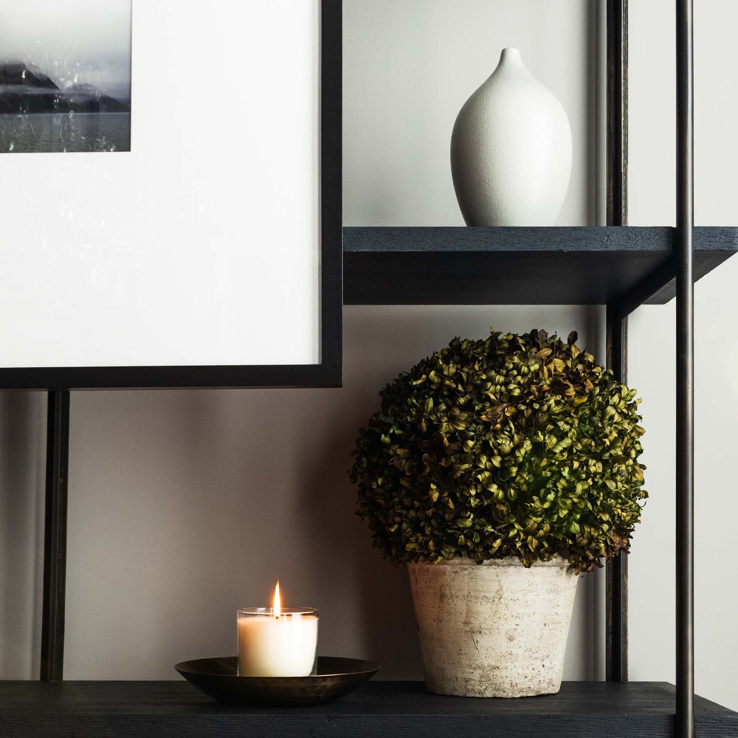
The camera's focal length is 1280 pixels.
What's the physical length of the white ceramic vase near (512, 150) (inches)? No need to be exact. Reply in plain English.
The true length of the white ceramic vase near (512, 150), not its pixel size, is 7 inches.
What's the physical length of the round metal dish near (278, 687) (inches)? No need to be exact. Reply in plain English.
The true length of the round metal dish near (278, 687), not its pixel size, is 7 inches.
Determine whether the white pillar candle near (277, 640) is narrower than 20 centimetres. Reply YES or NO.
YES.
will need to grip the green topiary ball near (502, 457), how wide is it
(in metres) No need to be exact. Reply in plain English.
Side to side, the width of the green topiary ball near (502, 457) is about 0.28 metres.
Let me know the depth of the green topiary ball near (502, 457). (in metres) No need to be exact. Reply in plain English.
The camera sees the green topiary ball near (502, 457) at a depth of 1.21 metres.
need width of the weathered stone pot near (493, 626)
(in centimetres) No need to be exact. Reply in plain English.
The weathered stone pot near (493, 626) is approximately 15 centimetres in width.
